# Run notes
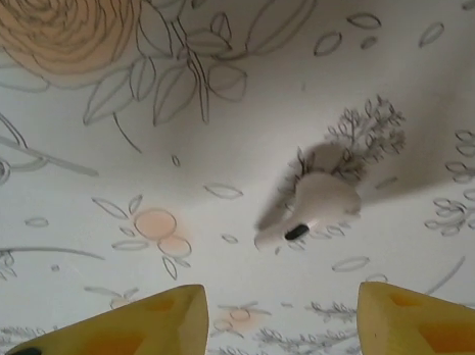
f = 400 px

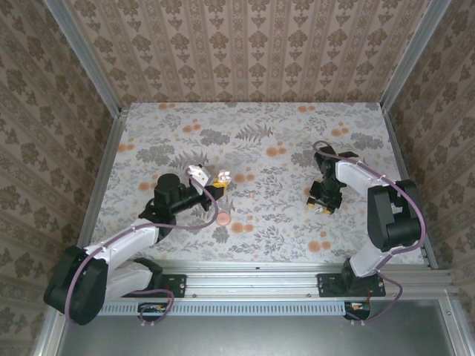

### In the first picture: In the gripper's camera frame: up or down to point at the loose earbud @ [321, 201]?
up

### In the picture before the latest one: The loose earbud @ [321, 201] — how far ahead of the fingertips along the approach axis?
0.4 in

